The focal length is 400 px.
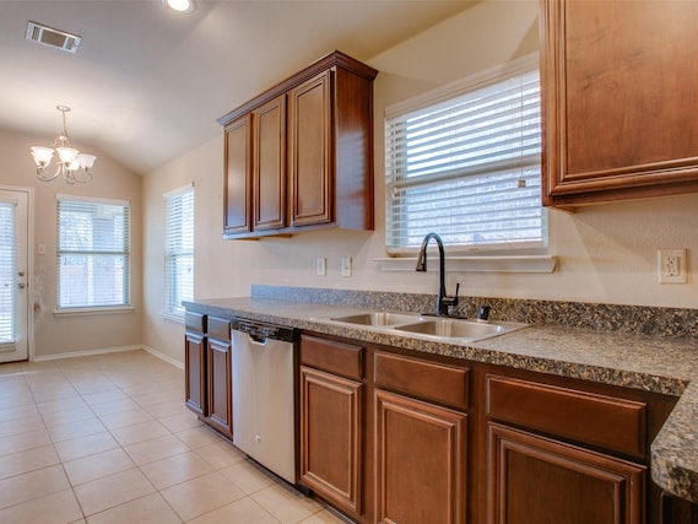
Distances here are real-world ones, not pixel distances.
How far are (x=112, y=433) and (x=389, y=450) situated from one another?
2317 mm

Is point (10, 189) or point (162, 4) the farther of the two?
point (10, 189)

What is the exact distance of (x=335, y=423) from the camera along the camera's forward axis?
188cm

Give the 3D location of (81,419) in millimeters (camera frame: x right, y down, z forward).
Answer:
(-2132, 1252, 3159)

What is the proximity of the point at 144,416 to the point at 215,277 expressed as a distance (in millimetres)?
1467

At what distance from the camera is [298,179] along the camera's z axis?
8.47 feet

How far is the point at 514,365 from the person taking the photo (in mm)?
1255

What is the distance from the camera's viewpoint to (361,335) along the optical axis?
1.71 metres

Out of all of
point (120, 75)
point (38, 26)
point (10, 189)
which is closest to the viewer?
point (38, 26)

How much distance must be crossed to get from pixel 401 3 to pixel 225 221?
6.67ft

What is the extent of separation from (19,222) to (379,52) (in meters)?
4.83

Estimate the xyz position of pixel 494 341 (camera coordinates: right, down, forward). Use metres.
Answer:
(0.51, 0.28, 1.42)

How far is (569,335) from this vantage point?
1.54 metres

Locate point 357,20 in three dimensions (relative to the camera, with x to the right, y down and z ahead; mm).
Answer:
(48, -1396, 2334)

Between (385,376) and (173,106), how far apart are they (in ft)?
11.2

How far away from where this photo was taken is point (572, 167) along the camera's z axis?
1.47 meters

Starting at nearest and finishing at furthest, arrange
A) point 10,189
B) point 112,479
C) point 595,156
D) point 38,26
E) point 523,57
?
point 595,156 → point 523,57 → point 112,479 → point 38,26 → point 10,189

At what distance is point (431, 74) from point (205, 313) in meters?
2.12

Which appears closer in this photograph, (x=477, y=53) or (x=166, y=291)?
(x=477, y=53)

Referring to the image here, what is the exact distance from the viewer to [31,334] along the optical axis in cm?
487

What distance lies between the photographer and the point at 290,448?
2111mm

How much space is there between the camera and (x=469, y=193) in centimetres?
216

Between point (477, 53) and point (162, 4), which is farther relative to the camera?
point (162, 4)
